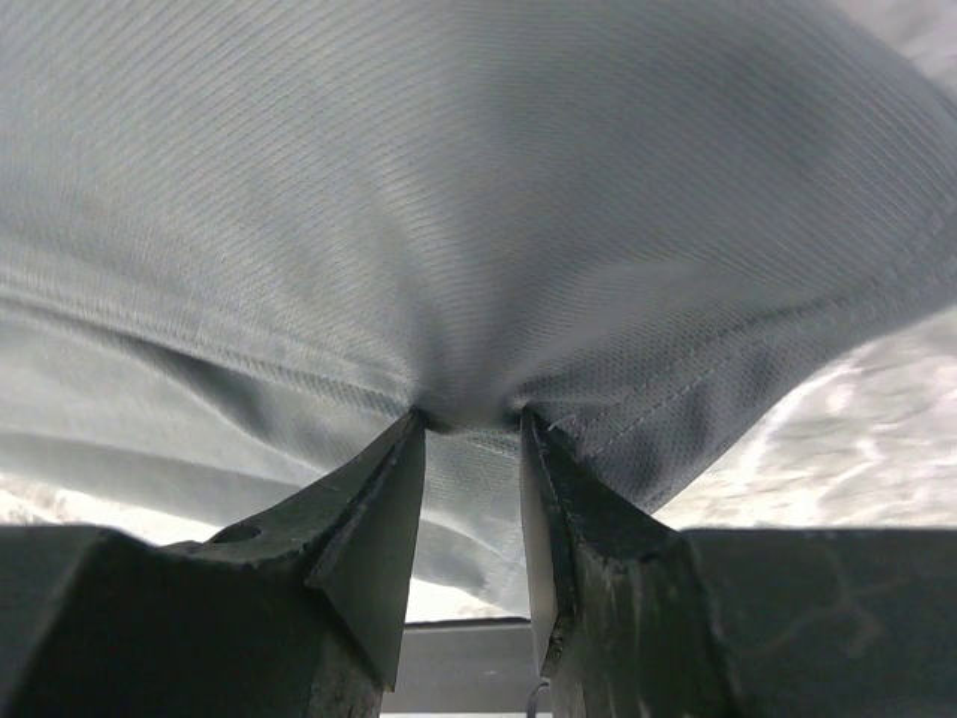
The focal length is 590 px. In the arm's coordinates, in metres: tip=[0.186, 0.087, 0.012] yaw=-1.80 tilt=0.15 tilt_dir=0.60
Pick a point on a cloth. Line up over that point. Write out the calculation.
Cloth: at (450, 180)
Where the gripper would land: (469, 428)
Offset right in the picture: about 0.000 m
Offset up in the picture: about 0.068 m
Picture right, in the arm's axes = (cos(yaw), sin(yaw)) = (cos(-1.80), sin(-1.80)) = (-0.227, -0.974)
Picture up, in the arm's axes = (-sin(yaw), cos(yaw)) = (0.974, -0.227)
Move = offset right * picture right + offset up * picture up = 0.000 * (-0.227, -0.974) + 0.068 * (0.974, -0.227) = (0.066, -0.015) m
Target = tip + move = (0.186, 0.087) + (0.066, -0.015) = (0.252, 0.072) m
Distance to move = sqrt(0.066^2 + (-0.015)^2) = 0.068 m
Already lined up (within 0.02 m)? 0.068 >= 0.02, so no
